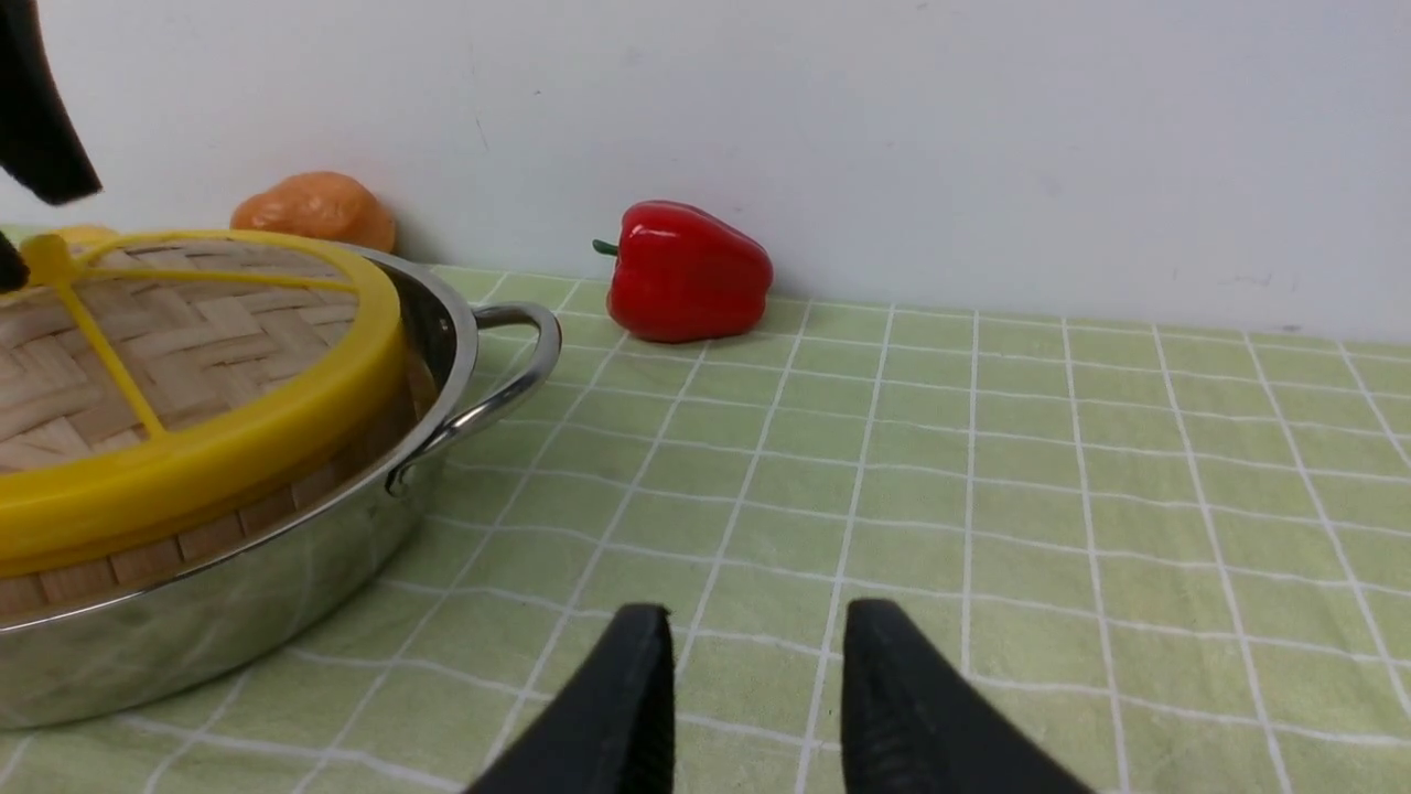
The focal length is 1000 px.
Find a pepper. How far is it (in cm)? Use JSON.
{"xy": [692, 271], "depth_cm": 52.8}
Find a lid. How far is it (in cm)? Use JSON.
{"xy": [203, 351], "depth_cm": 34.6}
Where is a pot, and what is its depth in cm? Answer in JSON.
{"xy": [105, 654], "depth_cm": 30.0}
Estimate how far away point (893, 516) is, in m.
0.42
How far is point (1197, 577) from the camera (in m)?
0.39
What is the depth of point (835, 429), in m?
0.48
